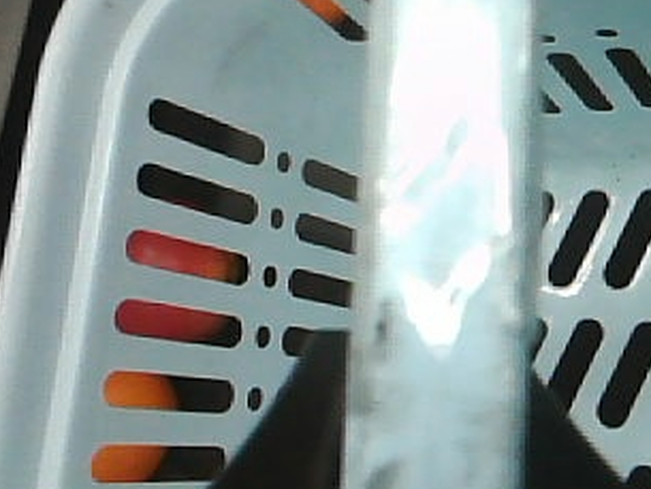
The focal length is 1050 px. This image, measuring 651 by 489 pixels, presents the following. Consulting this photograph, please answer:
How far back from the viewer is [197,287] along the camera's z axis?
27.0 cm

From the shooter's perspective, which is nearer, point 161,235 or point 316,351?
point 316,351

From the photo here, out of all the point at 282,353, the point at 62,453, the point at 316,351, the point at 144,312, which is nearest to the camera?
the point at 316,351

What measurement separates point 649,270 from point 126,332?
151 millimetres

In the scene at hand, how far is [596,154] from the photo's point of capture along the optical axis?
1.046 ft

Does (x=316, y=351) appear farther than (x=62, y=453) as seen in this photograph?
No

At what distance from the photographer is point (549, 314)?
326 millimetres

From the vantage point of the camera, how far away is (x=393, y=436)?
0.252 feet

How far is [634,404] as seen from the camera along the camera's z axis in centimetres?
30.8

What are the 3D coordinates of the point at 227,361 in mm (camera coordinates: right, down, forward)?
(-26, 31, 286)

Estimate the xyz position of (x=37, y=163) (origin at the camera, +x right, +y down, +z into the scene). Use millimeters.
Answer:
(-61, -18, 231)

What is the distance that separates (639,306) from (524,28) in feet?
0.80

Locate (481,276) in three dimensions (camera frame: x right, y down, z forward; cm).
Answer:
(1.1, 0.2, 7.7)

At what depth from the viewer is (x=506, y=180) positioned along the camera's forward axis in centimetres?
7.8

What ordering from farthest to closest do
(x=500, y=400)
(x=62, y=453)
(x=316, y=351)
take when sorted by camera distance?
(x=62, y=453) > (x=316, y=351) > (x=500, y=400)

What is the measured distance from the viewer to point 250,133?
0.922ft

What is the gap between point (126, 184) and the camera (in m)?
0.24

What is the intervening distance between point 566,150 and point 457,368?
25.8 centimetres

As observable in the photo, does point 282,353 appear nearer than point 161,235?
No

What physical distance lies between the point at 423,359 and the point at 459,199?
12mm

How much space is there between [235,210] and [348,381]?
0.22 meters

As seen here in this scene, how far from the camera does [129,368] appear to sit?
25.7cm
